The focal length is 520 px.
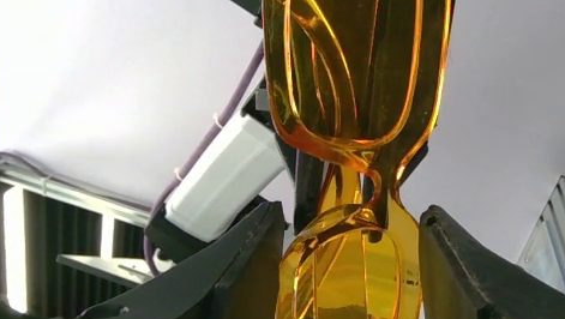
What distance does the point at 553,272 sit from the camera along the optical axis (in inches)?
25.10

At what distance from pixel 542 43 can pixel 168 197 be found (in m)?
0.51

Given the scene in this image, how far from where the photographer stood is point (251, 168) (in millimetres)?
405

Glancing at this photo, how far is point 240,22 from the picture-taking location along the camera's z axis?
733 millimetres

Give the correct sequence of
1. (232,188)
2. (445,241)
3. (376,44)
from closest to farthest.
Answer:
(445,241) → (376,44) → (232,188)

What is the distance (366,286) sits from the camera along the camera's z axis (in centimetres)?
14.0

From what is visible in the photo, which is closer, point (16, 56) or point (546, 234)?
point (546, 234)

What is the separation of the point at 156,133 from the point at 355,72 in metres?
0.78

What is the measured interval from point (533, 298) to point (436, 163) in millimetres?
725

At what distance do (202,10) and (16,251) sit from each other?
100.91 inches

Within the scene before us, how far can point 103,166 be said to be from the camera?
941 millimetres

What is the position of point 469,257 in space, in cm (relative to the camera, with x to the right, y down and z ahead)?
(3.6, 1.9, 9.5)

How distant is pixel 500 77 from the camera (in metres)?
0.68

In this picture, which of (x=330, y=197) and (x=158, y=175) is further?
(x=158, y=175)

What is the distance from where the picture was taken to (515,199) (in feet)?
2.49

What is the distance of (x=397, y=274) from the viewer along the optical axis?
0.457 ft

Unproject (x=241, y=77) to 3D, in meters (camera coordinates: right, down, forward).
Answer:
(-0.057, -0.120, 0.773)

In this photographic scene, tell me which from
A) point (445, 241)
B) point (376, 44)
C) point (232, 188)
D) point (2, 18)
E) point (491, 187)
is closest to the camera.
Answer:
point (445, 241)

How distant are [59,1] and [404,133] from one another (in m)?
0.79

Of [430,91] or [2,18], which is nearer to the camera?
[430,91]

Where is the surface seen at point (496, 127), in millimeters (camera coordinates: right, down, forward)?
(309, -46, 715)

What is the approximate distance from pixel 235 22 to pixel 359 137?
2.082 ft

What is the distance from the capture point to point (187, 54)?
2.575 ft
